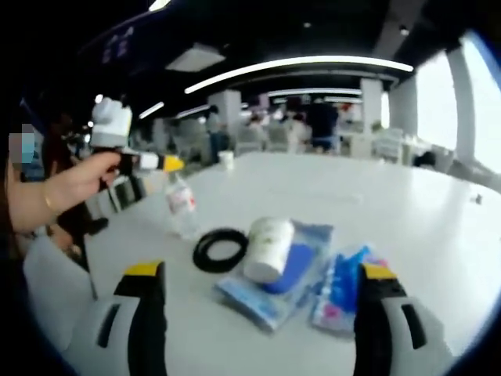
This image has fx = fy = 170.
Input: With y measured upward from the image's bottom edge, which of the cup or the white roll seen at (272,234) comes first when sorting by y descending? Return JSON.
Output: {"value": "the cup"}
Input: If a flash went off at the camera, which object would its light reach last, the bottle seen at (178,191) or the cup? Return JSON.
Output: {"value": "the cup"}
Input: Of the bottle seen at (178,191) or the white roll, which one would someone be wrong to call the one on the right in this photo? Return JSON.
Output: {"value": "the bottle"}
